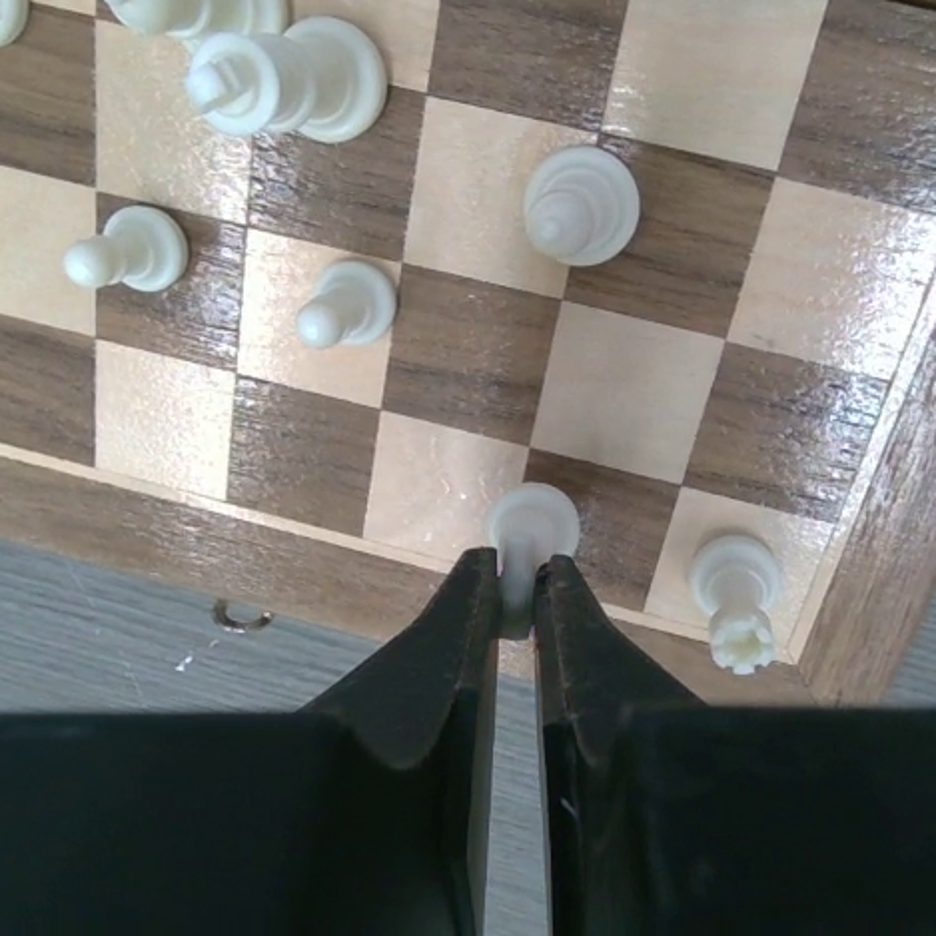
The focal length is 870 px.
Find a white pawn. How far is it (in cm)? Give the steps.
Position in the image: (132, 256)
Edges: (70, 248), (186, 248)
Size in pixels = 186 − 70 = 116 px
True size ≈ 2.2 cm
Distance = focal length × true size ÷ size in pixels = 870 × 2.2 ÷ 116 = 16.5 cm
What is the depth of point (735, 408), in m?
0.161
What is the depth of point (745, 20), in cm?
13.7
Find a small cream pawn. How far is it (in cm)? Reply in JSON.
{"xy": [350, 308], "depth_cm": 15.1}
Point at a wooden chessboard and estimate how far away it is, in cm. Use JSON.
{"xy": [761, 378], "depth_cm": 15.8}
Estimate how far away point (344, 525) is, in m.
0.184
